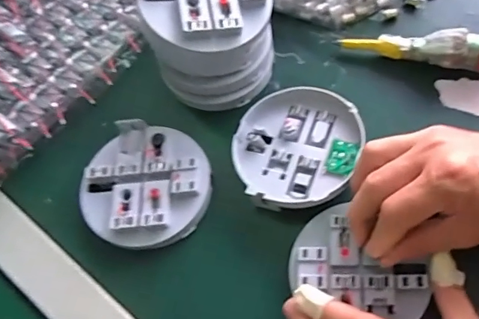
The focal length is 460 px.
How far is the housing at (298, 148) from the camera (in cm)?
38.6
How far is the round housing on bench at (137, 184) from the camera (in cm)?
38.3
